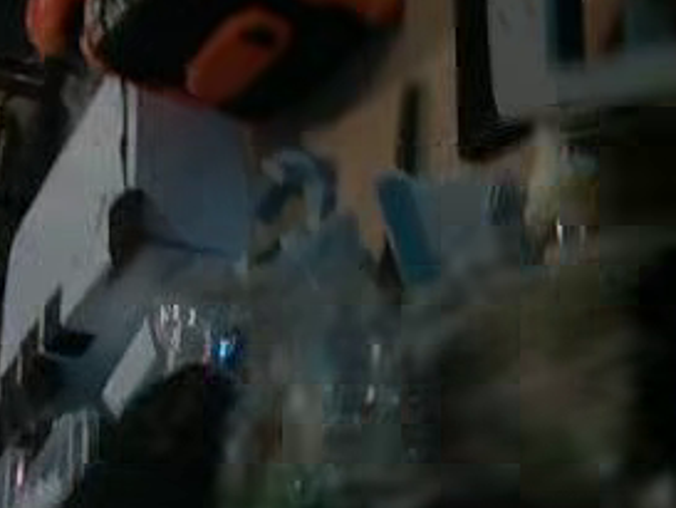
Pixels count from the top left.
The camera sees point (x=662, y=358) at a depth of 9.8 centimeters.
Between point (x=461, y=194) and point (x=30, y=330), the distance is 27.3 centimeters.
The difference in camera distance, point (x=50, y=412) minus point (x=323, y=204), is 11.2 centimeters.
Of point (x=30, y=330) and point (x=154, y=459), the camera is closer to point (x=154, y=459).
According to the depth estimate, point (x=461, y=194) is 24.8 centimeters from the camera.
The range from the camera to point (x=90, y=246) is 40.1 centimeters.
